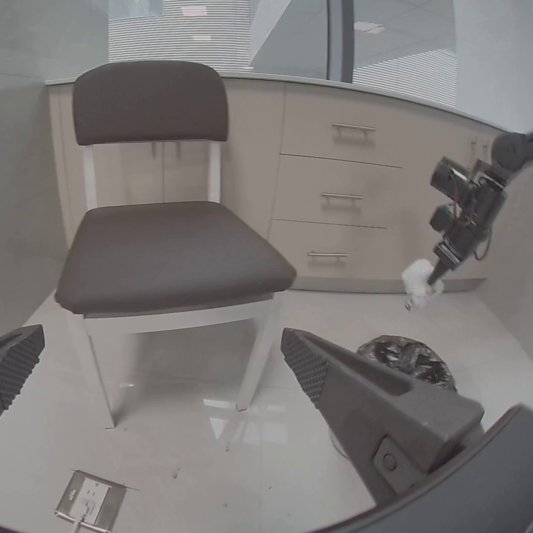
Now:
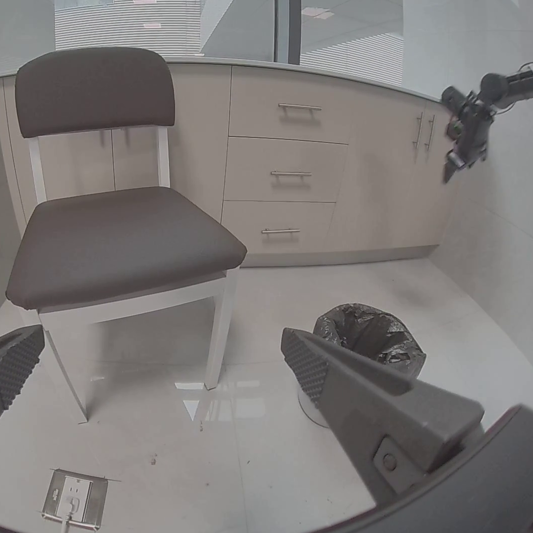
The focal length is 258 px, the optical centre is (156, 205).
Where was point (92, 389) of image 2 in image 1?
[121, 396]
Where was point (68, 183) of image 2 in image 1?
[117, 191]
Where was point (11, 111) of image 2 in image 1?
[66, 118]
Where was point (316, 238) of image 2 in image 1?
[362, 264]
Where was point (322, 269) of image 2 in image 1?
[366, 296]
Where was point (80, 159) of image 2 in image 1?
[130, 168]
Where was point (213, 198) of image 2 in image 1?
[260, 215]
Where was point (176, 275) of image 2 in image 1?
[223, 293]
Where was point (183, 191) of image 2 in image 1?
[232, 207]
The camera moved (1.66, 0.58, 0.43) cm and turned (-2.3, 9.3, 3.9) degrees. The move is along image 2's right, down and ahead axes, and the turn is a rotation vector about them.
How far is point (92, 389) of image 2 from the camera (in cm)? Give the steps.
In image 1: (121, 396)
Lens distortion: too large to triangulate
Depth ~ 58.0 cm
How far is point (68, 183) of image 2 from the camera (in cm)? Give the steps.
In image 1: (117, 191)
Lens distortion: small
Corrected for the turn = (117, 191) rotated by (2.3, -9.3, -3.9) degrees = (71, 184)
Parallax in x = 71 - 68 = 3 px, too small to triangulate
Depth ~ 89.3 cm
